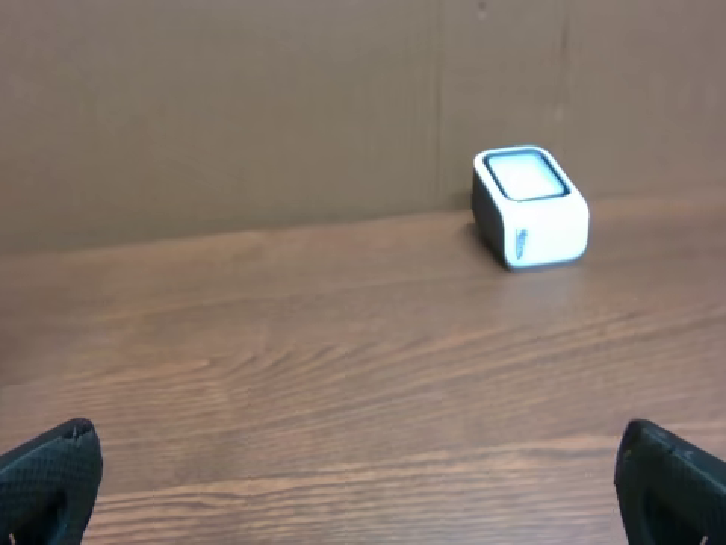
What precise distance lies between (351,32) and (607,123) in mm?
329

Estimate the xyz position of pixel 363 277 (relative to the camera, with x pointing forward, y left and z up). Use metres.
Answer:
(0.504, 0.000, -0.005)

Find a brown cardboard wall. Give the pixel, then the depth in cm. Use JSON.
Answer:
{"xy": [244, 106], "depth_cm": 55.3}

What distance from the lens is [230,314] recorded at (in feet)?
1.50

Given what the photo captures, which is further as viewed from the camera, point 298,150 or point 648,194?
point 648,194

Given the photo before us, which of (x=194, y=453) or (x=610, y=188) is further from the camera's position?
(x=610, y=188)

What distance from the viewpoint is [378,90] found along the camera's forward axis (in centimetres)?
55.9

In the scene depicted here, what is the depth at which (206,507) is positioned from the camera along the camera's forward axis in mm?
282

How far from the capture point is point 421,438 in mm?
320

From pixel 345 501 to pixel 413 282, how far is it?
9.78 inches

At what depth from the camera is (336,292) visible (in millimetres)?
480

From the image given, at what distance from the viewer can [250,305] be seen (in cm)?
46.9

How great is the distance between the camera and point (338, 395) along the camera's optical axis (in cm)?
35.6

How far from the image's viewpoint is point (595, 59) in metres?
0.57

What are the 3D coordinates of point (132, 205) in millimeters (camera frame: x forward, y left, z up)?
(593, 283, 83)

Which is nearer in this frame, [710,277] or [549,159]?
[710,277]

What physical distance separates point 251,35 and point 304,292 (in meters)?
0.28

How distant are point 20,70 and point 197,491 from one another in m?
0.49
